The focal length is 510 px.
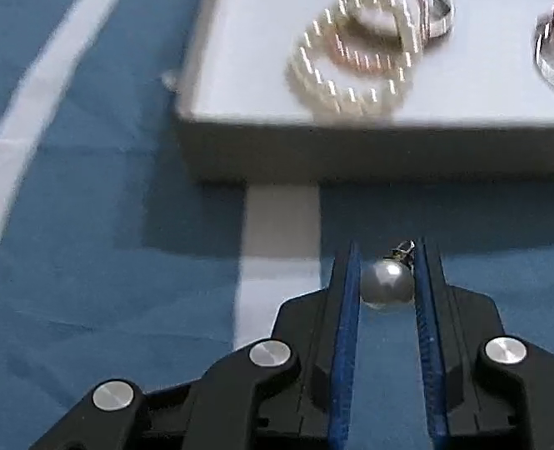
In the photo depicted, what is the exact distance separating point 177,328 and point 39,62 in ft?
0.573

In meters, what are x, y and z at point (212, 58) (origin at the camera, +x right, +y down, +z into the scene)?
(-0.032, -0.077, 0.235)

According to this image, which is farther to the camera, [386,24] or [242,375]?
[386,24]

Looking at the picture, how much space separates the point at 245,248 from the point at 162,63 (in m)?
0.117

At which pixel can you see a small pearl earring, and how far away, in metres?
(383,282), 0.120 metres

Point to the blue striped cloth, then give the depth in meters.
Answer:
[54, 250], 0.184 meters

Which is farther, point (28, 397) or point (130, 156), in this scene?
point (130, 156)

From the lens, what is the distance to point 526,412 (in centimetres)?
6.3

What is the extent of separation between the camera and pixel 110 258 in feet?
0.598

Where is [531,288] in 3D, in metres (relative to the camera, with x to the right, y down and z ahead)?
(0.088, 0.026, 0.167)

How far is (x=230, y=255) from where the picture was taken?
182mm

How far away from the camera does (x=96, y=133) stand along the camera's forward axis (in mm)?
218

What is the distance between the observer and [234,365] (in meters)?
0.080

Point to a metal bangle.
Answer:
(437, 12)

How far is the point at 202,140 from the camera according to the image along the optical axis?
0.180 m

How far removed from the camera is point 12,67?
0.250m

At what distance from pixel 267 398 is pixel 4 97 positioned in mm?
230

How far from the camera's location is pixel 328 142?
0.176 m

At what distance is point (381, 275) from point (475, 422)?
0.057 metres

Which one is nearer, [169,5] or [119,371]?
[119,371]
